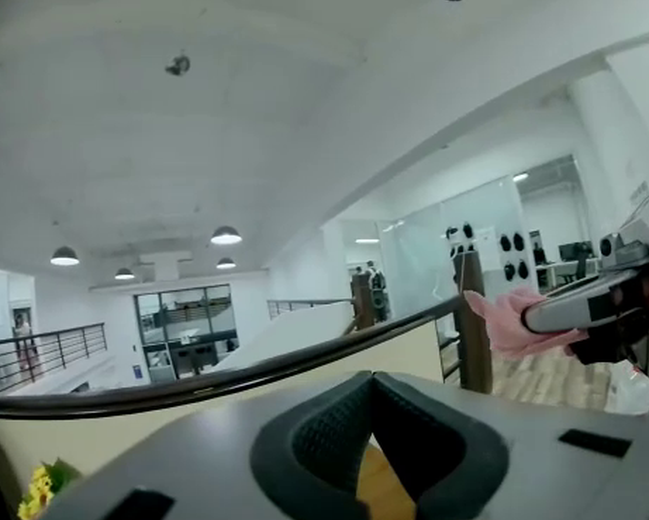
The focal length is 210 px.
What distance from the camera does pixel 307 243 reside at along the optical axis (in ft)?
13.50

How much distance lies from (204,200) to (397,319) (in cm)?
459.6

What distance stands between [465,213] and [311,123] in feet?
8.94

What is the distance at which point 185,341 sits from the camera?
224.60 inches

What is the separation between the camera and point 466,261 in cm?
122.4

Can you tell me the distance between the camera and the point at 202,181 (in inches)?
141.51

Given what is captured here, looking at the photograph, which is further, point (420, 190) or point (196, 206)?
point (196, 206)

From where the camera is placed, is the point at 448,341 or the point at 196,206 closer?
the point at 448,341

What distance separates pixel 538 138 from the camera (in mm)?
1652

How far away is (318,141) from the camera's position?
2718 mm

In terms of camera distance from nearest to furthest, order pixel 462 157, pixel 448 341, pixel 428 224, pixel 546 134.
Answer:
pixel 448 341
pixel 546 134
pixel 462 157
pixel 428 224

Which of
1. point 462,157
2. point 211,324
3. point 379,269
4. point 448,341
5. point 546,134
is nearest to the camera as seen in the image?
point 448,341

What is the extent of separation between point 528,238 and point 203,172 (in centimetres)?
527.0

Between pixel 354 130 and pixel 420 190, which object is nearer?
pixel 354 130

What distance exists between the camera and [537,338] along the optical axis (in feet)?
0.38

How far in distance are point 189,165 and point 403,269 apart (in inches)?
170.71

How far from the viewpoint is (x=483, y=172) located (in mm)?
2461

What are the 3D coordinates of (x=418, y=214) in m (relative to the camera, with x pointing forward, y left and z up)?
(3.659, -1.732, 0.865)

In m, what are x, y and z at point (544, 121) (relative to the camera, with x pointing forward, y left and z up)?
(1.504, -2.606, 1.816)

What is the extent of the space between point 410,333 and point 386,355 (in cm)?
15.1

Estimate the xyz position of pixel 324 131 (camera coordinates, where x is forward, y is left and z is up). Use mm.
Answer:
(2573, 50, 1666)

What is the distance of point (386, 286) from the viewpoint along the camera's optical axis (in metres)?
3.95

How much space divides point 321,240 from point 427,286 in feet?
6.89
